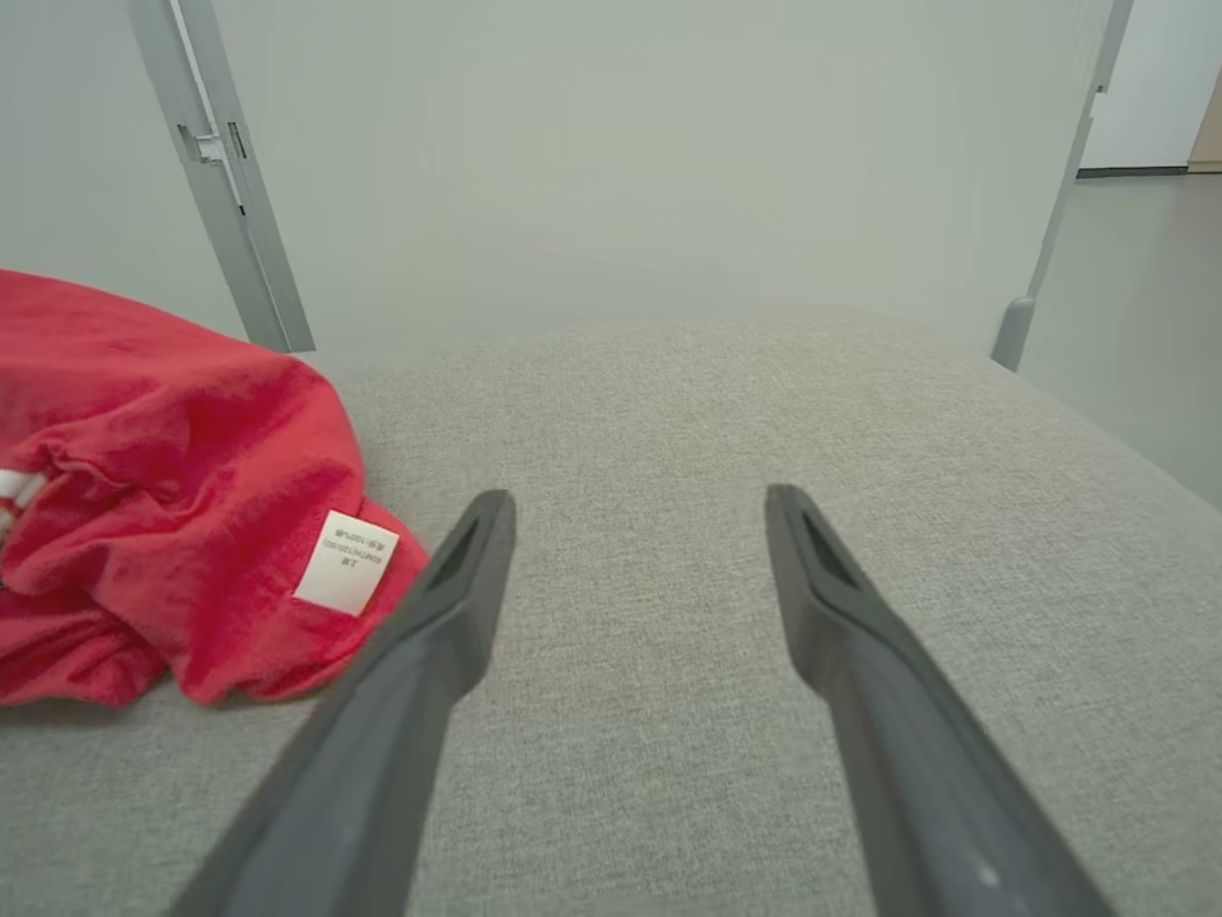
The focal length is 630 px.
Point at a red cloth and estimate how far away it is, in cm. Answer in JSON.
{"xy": [178, 428], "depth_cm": 21.4}
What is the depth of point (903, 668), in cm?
7.1
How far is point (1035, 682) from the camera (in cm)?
21.4
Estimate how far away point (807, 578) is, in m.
0.09
